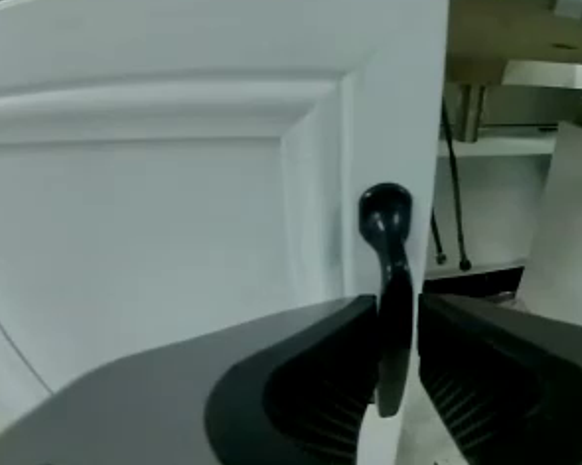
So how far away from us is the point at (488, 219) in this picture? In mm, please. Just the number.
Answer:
591
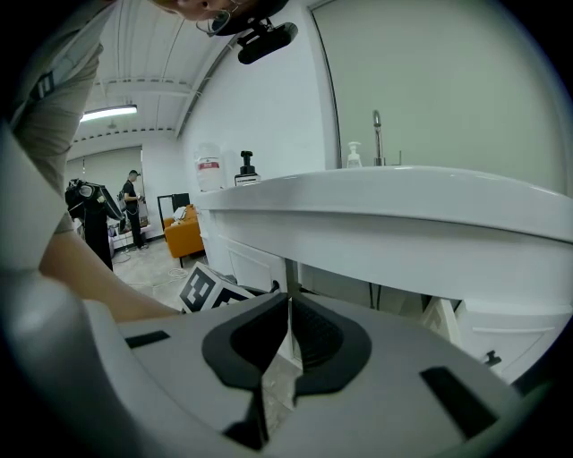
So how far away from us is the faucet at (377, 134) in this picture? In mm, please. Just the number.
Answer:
380
